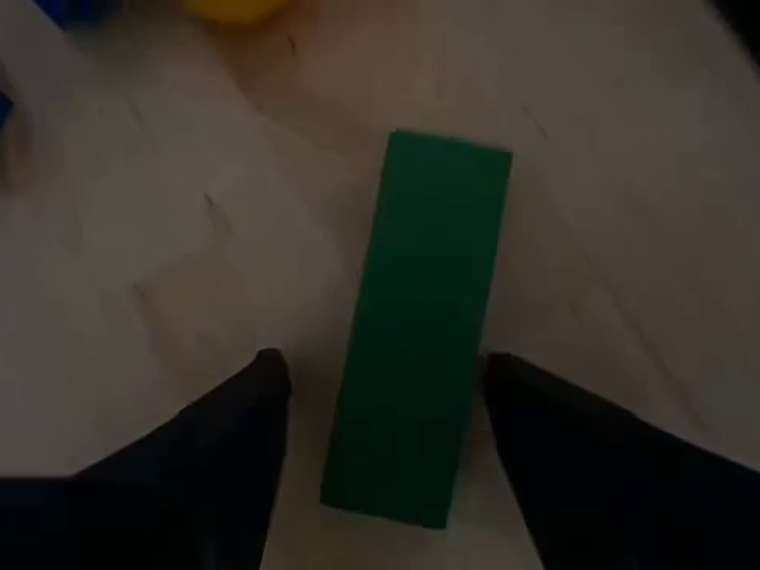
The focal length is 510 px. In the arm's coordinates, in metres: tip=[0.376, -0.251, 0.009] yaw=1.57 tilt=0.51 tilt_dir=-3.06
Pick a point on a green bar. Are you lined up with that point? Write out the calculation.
Green bar: pixel (417, 323)
Spot straight below the gripper: (396, 378)
Gap right in the picture ≈ 0.004 m
Gap up in the picture ≈ 0.010 m
Picture right, in the arm's axes = (cos(yaw), sin(yaw)) = (cos(1.57), sin(1.57)) = (0.001, 1.000)
Picture up, in the arm's axes = (-sin(yaw), cos(yaw)) = (-1.000, 0.001)
Move = gap right · picture right + gap up · picture up = 0.004 · (0.001, 1.000) + 0.010 · (-1.000, 0.001) = (-0.010, 0.004) m
Goal = tip + move = (0.376, -0.251) + (-0.010, 0.004) = (0.366, -0.247) m
Length of the move = √((-0.010)² + 0.004²) = 0.011 m
Lined up (within 0.02 m)? 0.011 < 0.02, so yes
